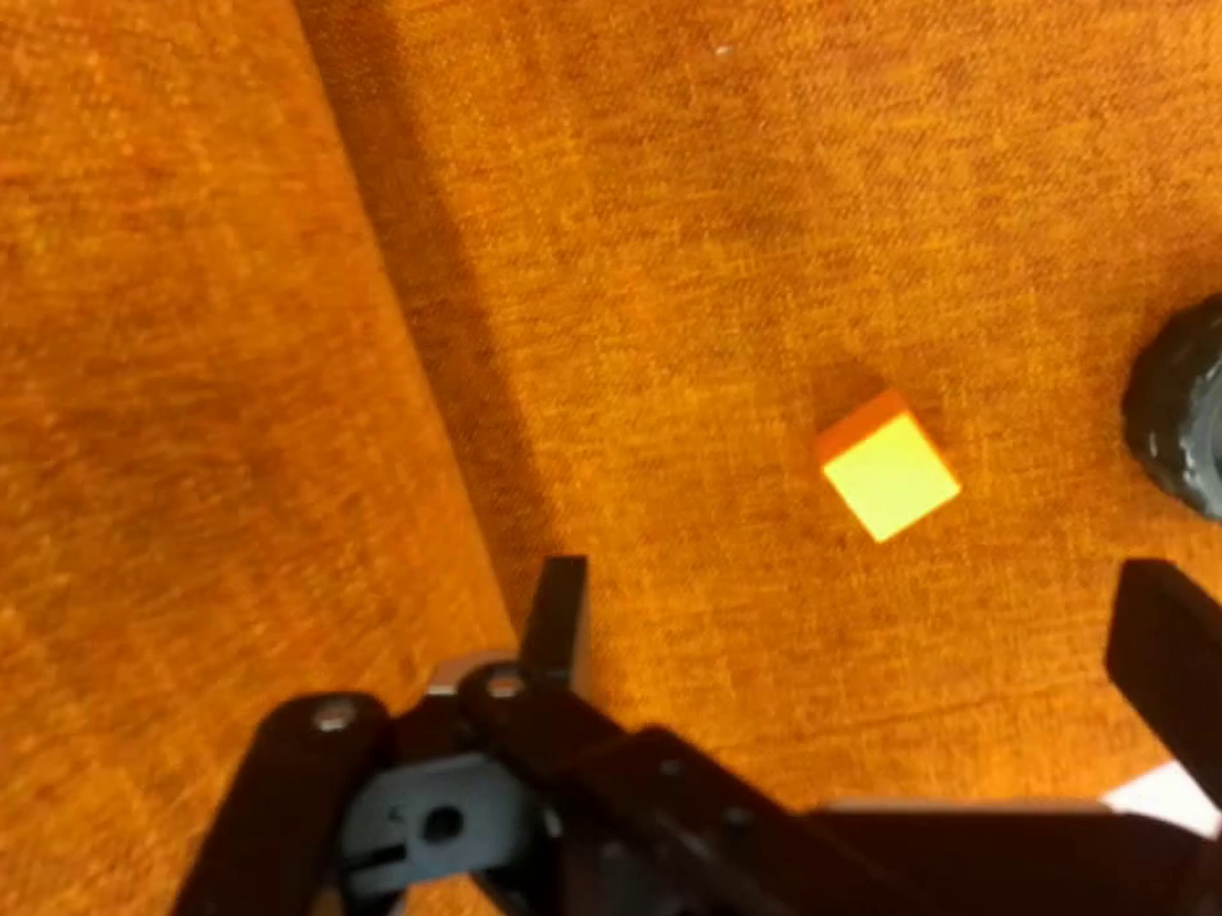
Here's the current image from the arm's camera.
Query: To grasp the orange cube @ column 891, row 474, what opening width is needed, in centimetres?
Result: 2.6 centimetres
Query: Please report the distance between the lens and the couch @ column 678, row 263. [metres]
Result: 0.248 metres
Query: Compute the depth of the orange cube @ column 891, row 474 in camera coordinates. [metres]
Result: 0.235 metres
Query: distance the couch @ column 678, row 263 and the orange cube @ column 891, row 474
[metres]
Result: 0.077 metres
